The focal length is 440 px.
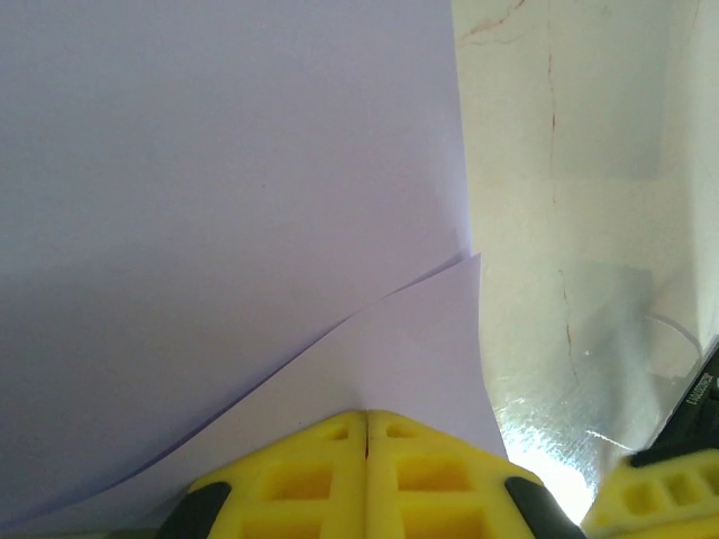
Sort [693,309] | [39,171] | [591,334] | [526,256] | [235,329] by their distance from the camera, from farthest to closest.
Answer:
[693,309] → [591,334] → [526,256] → [235,329] → [39,171]

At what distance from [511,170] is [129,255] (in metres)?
0.096

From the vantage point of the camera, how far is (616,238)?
0.174 m

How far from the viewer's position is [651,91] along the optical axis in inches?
6.86

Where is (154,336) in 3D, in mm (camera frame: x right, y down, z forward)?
(-30, 10, 64)

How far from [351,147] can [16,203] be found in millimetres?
52

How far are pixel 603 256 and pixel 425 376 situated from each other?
0.342ft

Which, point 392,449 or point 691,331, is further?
point 691,331

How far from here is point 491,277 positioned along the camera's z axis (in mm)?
120

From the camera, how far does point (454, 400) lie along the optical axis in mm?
117

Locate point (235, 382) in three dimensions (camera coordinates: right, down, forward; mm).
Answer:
(-21, 19, 74)

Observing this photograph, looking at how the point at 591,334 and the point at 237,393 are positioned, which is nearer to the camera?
the point at 237,393

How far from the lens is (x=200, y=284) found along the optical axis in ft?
0.221

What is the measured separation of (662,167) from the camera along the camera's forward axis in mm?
197

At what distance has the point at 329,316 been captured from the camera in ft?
0.279

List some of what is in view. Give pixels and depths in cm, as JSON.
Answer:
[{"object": "folded lavender paper", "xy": [226, 225], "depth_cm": 6.8}]

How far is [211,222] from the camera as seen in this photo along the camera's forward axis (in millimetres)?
67

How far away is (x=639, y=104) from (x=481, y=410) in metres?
0.134
